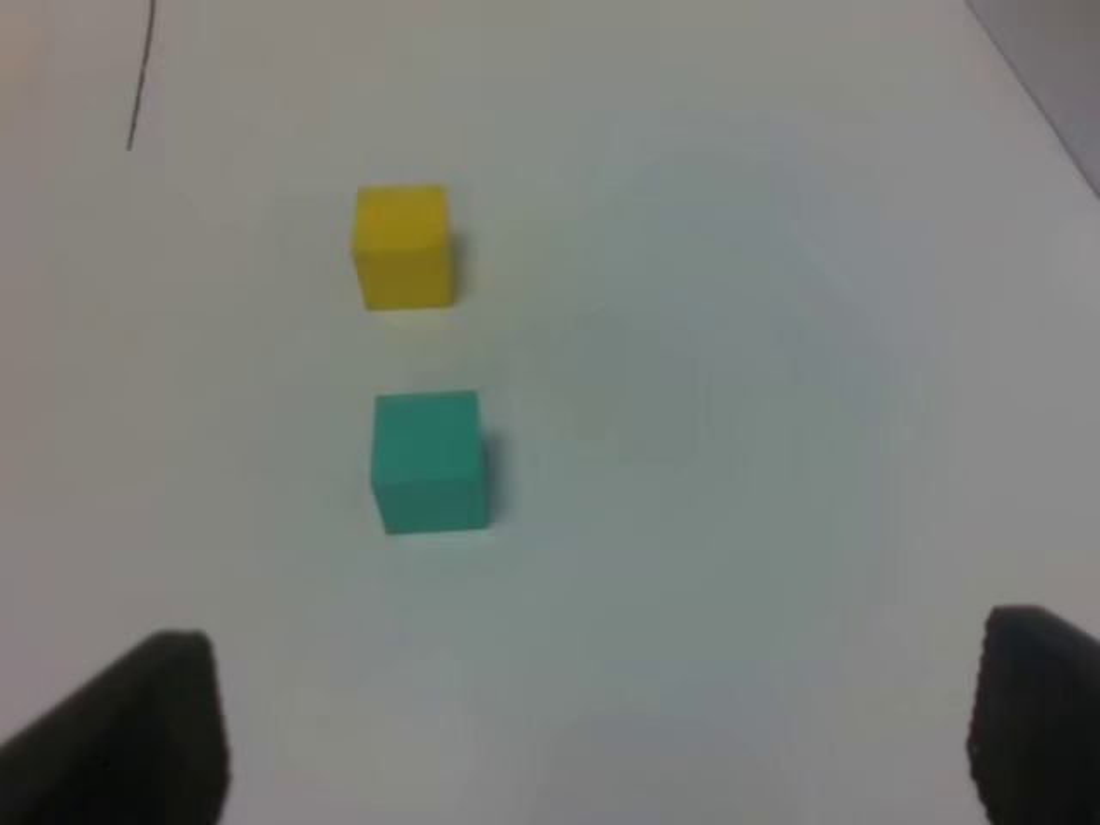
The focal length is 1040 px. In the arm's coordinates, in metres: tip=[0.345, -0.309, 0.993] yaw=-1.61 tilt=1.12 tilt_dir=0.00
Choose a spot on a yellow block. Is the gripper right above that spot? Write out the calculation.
Yellow block: at (404, 248)
Where the gripper would land: below the picture
Gap right in the picture ≈ -0.070 m
Gap up in the picture ≈ 0.293 m
Picture right, in the arm's axes = (cos(yaw), sin(yaw)) = (cos(-1.61), sin(-1.61)) = (-0.039, -0.999)
Picture up, in the arm's axes = (-sin(yaw), cos(yaw)) = (0.999, -0.039)
Move = gap right × picture right + gap up × picture up = -0.070 × (-0.039, -0.999) + 0.293 × (0.999, -0.039) = (0.295, 0.059) m
New position = tip + move = (0.345, -0.309) + (0.295, 0.059) = (0.640, -0.250) m
Distance to move = √(0.295² + 0.059²) = 0.301 m
Lined up (within 0.02 m)? 0.301 ≥ 0.02, so no
